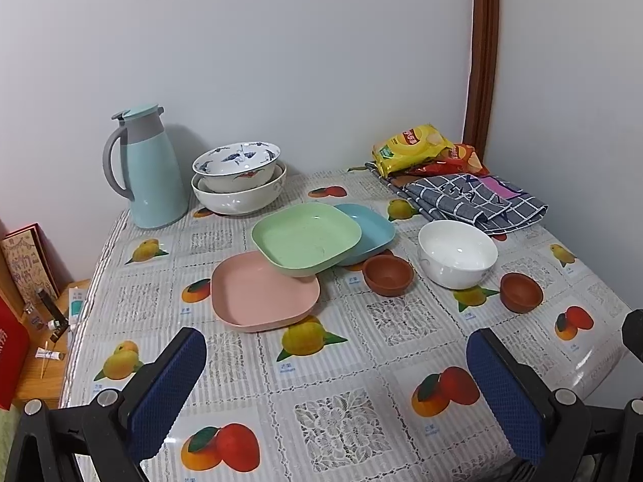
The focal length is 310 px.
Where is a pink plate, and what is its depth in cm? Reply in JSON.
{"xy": [253, 297], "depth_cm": 41.1}
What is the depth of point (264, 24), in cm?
53.7
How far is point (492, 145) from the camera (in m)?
0.813
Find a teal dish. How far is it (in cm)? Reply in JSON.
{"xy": [377, 231], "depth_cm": 52.8}
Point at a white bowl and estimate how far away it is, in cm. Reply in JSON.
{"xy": [456, 254], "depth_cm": 46.8}
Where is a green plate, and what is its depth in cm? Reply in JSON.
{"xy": [304, 238], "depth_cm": 47.0}
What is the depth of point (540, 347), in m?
0.336
